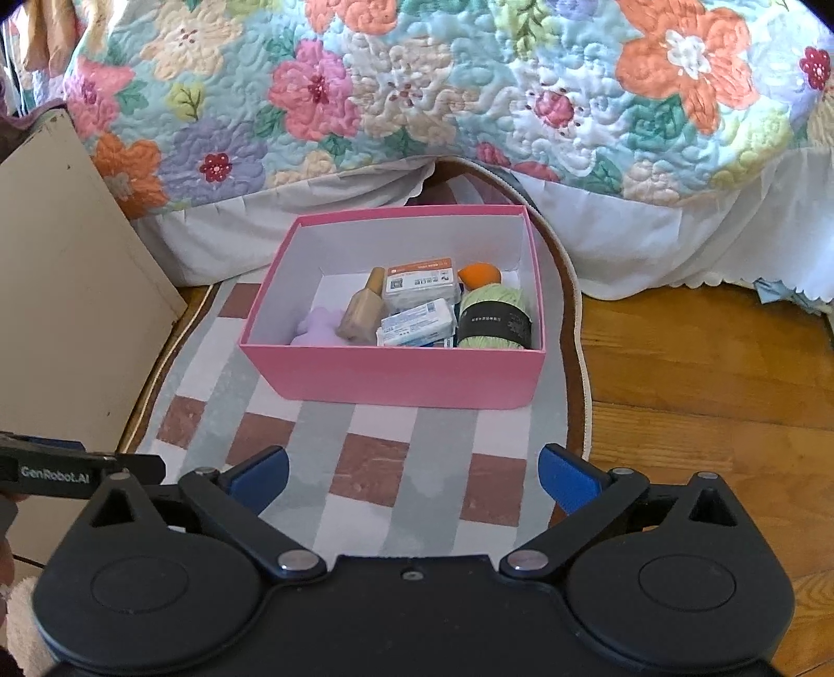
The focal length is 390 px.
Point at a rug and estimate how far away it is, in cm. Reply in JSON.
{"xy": [376, 469], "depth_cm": 37.3}
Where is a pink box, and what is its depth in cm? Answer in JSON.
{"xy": [396, 378], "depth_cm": 35.6}
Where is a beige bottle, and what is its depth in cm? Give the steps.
Location: (363, 313)
Endpoints: (351, 298), (387, 315)
Span in pixels = sqrt((387 - 351)^2 + (315 - 298)^2) = 40 px
True span: about 4.6 cm
Depth = focal length * true span / span in pixels = 390 * 4.6 / 40 = 44.8 cm
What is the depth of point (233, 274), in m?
0.555
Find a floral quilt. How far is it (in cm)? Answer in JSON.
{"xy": [417, 94], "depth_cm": 34.0}
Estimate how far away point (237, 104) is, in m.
0.398
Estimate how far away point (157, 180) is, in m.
0.421
